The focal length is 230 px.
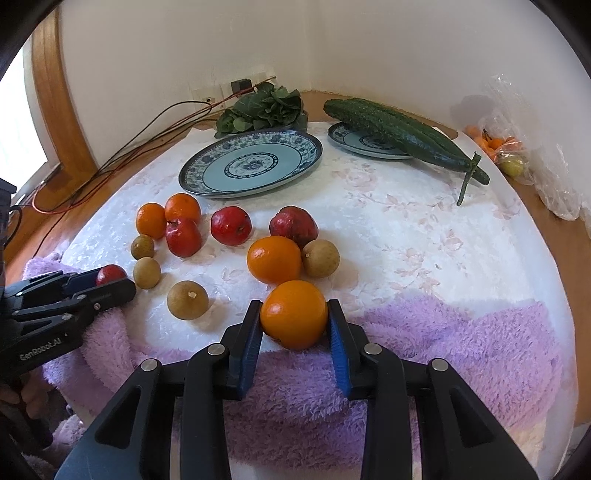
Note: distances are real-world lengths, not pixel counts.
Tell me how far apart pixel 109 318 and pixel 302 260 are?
15.9cm

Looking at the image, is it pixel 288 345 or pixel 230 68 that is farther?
pixel 230 68

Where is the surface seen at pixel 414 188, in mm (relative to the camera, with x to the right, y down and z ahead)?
(125, -62, 211)

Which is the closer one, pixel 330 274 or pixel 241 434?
pixel 241 434

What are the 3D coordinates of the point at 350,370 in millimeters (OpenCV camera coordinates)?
(19, 42, 69)

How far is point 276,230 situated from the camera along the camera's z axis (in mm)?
156

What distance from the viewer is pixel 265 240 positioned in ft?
0.461

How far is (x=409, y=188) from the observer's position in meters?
0.211

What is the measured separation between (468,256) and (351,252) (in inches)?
4.02

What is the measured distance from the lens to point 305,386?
0.095m

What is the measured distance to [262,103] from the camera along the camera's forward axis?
1.008ft

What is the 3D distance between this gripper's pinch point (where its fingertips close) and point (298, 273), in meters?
0.023

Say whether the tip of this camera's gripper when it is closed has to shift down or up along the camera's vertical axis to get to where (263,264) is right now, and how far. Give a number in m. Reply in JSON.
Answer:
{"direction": "up", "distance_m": 0.027}

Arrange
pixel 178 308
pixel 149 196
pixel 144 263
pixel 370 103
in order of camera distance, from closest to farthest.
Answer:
pixel 178 308, pixel 144 263, pixel 149 196, pixel 370 103

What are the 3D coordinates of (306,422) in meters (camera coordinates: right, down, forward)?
(0.005, 0.079, 0.081)

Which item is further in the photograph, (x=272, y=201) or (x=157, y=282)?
(x=272, y=201)

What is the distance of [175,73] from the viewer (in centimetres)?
42.1

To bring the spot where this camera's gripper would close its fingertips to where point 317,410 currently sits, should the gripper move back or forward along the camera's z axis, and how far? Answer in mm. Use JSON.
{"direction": "back", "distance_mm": 45}

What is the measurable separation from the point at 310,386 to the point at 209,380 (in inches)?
2.13

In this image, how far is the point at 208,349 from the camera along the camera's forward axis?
2.99 inches

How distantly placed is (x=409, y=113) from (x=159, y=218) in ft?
1.922

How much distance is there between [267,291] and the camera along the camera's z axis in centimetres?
14.7

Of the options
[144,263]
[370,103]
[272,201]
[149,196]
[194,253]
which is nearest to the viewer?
[144,263]

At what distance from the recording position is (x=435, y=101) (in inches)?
14.76

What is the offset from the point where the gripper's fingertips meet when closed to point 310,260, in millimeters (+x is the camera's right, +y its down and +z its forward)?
(8, -29, 9)

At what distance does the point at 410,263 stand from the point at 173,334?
0.173m

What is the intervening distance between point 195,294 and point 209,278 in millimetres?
32
